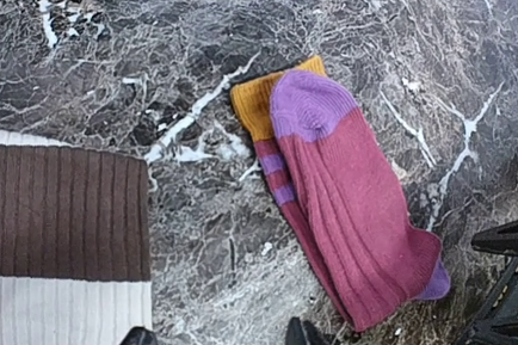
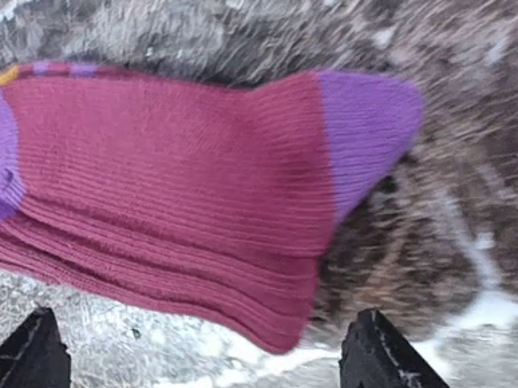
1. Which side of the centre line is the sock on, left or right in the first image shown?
Right.
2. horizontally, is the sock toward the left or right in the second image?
Left.
